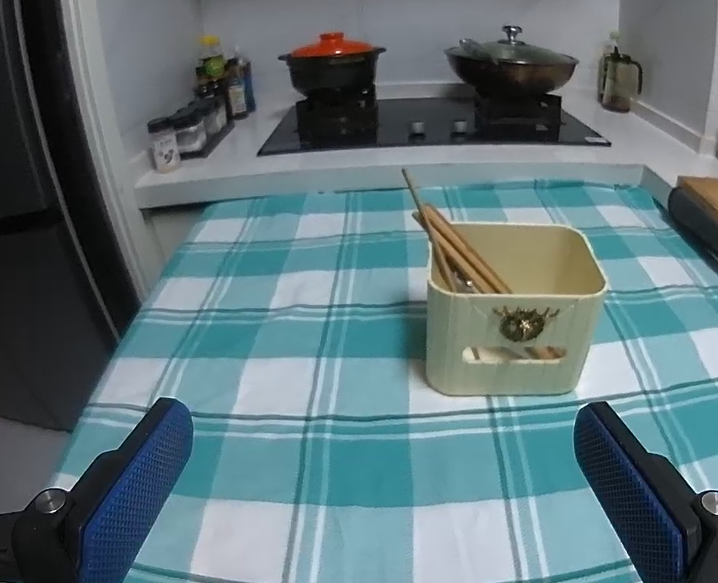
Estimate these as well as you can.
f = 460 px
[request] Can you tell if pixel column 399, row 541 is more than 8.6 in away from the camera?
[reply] Yes
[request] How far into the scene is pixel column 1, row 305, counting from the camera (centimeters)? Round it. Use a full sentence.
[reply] The depth of pixel column 1, row 305 is 95 cm.
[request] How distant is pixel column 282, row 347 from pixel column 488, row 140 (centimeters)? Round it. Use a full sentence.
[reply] distance from pixel column 488, row 140 to pixel column 282, row 347 is roughly 62 cm
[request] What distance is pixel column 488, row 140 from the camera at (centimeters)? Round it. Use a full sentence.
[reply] The estimated depth of pixel column 488, row 140 from the camera is 86 cm.
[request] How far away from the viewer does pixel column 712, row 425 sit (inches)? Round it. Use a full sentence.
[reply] Pixel column 712, row 425 has a depth from the camera of 13 in.
